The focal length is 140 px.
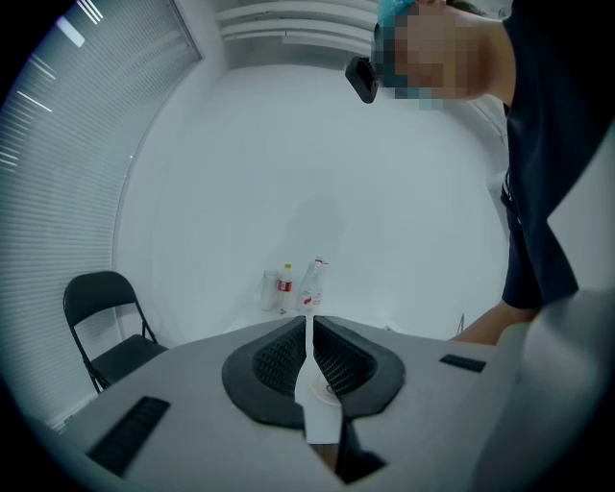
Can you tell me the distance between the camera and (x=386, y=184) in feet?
2.516

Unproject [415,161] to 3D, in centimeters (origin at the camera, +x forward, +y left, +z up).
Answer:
(78.8, -74.7, 58.3)

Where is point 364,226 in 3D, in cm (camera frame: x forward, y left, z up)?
(74.7, -30.5, 10.4)

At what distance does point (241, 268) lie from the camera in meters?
0.710

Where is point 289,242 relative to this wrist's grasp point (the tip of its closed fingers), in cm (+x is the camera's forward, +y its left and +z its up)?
(61.7, 10.1, 6.8)

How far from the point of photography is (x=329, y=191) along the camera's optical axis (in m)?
0.751

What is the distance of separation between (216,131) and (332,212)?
0.986 meters

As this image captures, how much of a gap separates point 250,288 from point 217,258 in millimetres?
245

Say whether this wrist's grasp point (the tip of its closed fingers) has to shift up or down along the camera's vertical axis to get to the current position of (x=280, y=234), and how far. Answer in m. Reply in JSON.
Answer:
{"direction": "up", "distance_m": 0.108}

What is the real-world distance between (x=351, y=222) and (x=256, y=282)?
23.19 inches

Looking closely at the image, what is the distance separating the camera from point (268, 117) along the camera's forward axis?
76.9 centimetres

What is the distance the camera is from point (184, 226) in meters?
0.708

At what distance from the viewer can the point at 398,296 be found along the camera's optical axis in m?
0.739

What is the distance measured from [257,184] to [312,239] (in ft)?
1.415

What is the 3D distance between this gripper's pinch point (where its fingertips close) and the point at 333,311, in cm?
69.0

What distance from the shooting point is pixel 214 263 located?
0.706 meters

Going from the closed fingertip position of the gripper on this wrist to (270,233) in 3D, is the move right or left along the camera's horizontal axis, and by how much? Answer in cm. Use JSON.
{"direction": "left", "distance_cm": 20.1}

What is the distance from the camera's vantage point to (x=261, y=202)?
2.412ft

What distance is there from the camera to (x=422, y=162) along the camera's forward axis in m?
0.790

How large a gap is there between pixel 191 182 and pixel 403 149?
55.86 inches

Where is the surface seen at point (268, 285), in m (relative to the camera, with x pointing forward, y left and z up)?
(0.678, 0.192, -0.197)

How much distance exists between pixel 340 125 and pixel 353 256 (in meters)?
0.849
